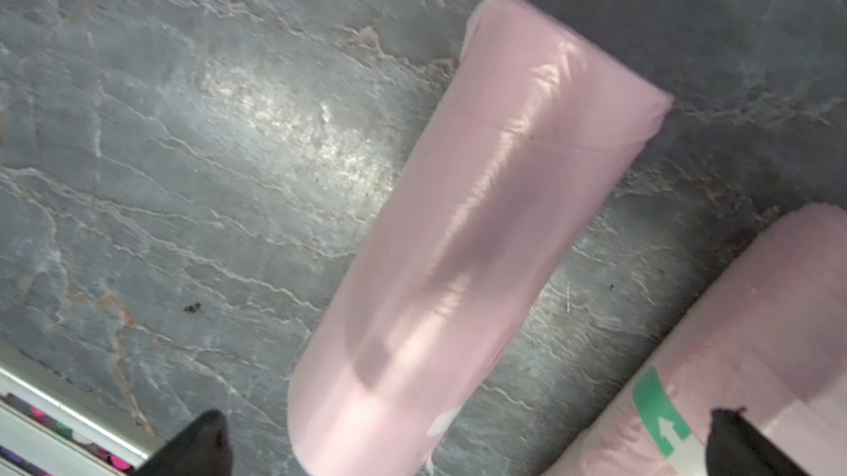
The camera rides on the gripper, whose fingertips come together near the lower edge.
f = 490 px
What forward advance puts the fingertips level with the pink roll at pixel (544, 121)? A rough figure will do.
approx. 3 centimetres
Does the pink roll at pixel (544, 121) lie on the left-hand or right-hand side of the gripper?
right
